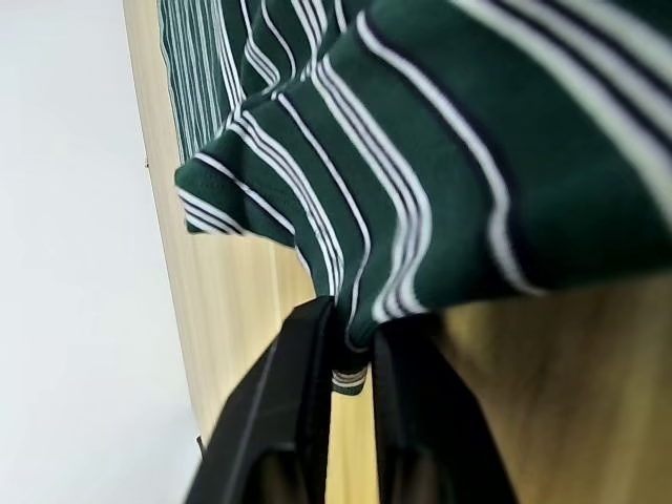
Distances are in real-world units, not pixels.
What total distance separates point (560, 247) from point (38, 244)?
0.78 meters

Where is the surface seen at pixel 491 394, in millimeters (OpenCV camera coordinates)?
(38, 31, 82)

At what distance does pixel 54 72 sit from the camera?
530mm

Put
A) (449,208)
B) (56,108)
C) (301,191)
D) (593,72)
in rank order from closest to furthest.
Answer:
(593,72)
(449,208)
(301,191)
(56,108)

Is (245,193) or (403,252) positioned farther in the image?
(245,193)

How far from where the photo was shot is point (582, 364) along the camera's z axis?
0.217 ft

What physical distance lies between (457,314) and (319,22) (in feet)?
0.30

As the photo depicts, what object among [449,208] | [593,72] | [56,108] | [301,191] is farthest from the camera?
[56,108]

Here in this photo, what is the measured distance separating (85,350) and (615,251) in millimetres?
841

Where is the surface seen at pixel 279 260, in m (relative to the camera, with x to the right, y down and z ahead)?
(-0.029, -0.005, 0.145)

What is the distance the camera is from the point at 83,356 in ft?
2.13

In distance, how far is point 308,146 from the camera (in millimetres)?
102

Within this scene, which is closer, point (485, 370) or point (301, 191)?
point (485, 370)

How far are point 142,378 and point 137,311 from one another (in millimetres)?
163

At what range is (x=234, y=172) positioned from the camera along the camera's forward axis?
0.432 feet

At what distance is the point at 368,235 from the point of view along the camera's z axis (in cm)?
9.3

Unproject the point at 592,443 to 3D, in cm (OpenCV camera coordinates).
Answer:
(5.3, 3.6, 6.7)

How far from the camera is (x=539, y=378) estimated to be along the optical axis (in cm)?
7.3

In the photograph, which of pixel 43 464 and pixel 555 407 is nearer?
pixel 555 407

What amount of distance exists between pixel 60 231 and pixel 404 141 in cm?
73.8

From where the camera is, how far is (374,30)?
74 millimetres

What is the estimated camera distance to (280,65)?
0.375 ft

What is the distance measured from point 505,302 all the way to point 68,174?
75.4cm
